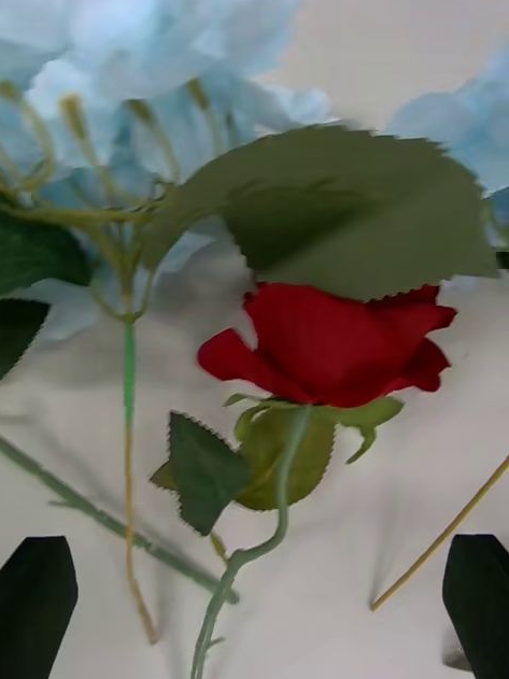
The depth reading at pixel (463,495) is 0.223 metres.
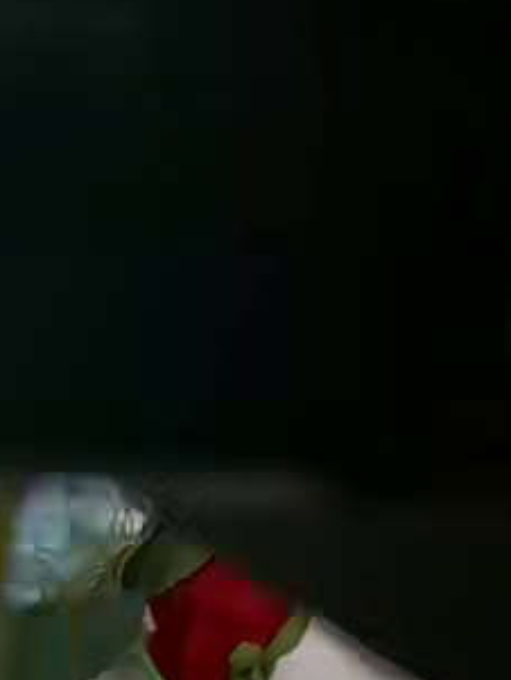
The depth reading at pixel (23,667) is 0.313 metres.
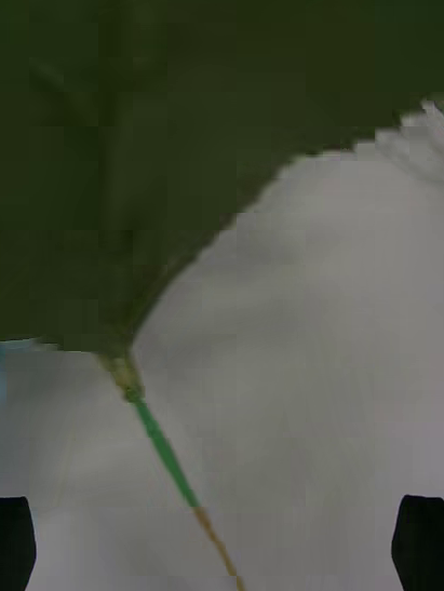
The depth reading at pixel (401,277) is 0.215 metres.
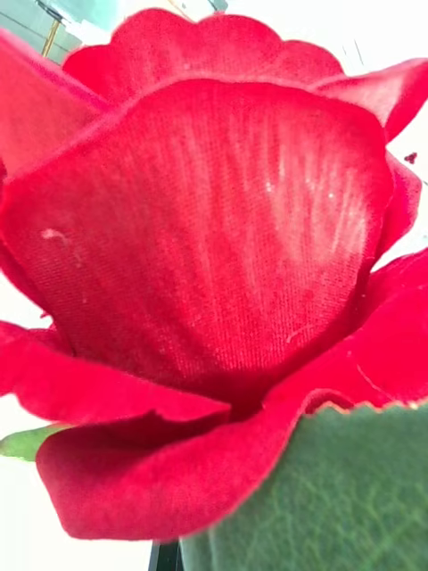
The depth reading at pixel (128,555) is 0.414 metres.
